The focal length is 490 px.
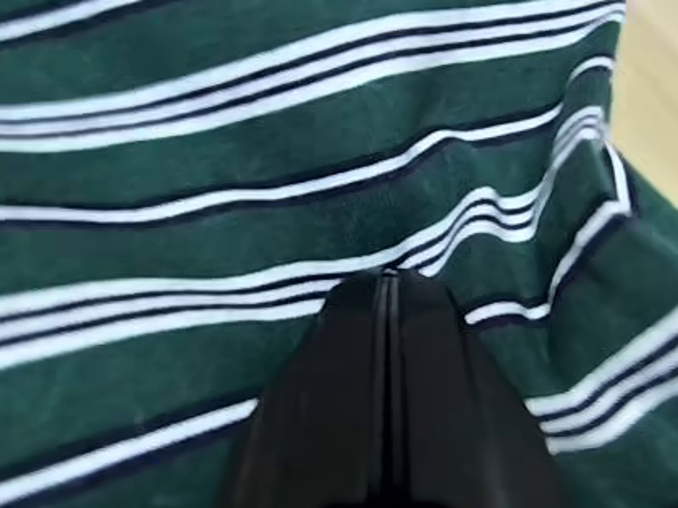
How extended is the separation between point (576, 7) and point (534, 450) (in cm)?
10.8

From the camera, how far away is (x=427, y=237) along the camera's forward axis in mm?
104

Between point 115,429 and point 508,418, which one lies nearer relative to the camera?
point 508,418

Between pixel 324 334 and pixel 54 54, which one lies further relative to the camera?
pixel 54 54

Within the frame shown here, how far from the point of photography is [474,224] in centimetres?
10.5

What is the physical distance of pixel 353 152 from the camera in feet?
0.345

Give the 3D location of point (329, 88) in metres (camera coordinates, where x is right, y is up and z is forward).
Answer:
(-0.002, 0.036, 0.106)

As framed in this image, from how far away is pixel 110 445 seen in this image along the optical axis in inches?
3.64

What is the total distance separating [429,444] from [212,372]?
49 mm

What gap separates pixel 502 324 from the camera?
0.322ft

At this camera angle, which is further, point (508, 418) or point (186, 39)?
point (186, 39)

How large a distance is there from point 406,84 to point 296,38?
2.6cm

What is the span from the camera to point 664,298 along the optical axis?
93 mm

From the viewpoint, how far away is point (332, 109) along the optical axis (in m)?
0.105

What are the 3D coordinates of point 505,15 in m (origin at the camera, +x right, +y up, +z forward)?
(0.040, 0.058, 0.113)

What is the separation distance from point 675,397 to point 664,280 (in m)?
0.023

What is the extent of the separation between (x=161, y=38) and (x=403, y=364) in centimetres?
8.7

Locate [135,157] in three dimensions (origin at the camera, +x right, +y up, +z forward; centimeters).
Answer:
(-4.1, 2.0, 10.5)

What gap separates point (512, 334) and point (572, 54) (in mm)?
73

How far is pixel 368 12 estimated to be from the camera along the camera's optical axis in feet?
0.356

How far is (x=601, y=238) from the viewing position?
9.7cm
